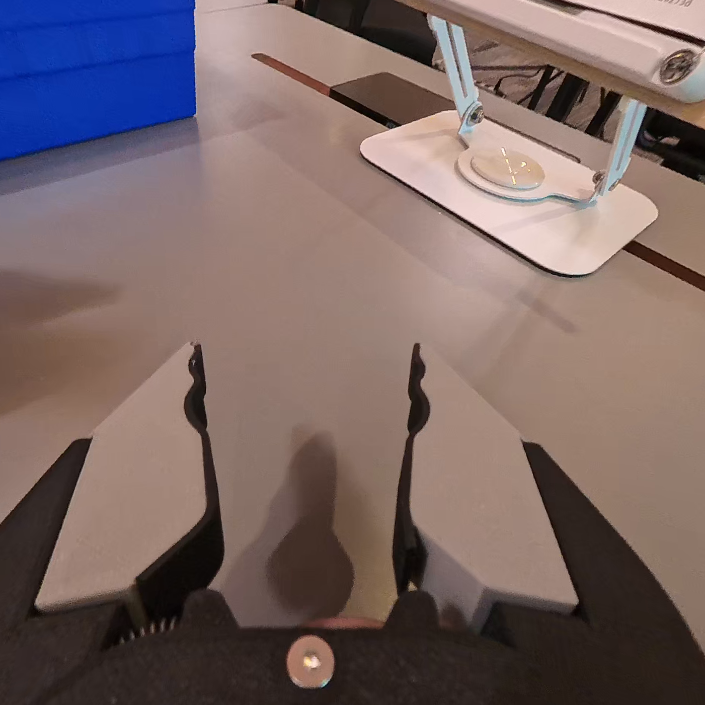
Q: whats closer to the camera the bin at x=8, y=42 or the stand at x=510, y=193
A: The bin
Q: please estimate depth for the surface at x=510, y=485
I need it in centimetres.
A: 8.1 centimetres
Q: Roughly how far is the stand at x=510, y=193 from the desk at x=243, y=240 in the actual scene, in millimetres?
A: 223 millimetres
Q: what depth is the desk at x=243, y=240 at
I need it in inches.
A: 11.1 inches
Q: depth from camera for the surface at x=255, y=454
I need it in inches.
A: 7.2 inches
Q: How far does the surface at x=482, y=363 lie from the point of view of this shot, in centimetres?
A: 24.6 centimetres
